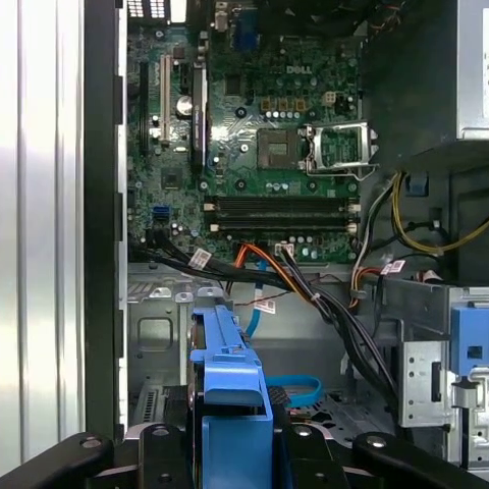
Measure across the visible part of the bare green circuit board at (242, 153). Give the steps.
True size ≈ 20.0 cm
Edges: (240, 241), (245, 49)
Size in pixels = √((245 − 240)² + (241 − 49)²) = 192 px
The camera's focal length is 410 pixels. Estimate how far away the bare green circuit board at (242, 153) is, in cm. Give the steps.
Depth = focal length × true size / size in pixels = 410 × 20.0 / 192 = 42.7 cm
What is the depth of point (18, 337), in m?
0.429
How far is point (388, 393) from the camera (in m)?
0.312
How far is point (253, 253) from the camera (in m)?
0.390
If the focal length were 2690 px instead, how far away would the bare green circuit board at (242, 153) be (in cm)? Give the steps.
Depth = focal length × true size / size in pixels = 2690 × 20.0 / 192 = 280.2 cm
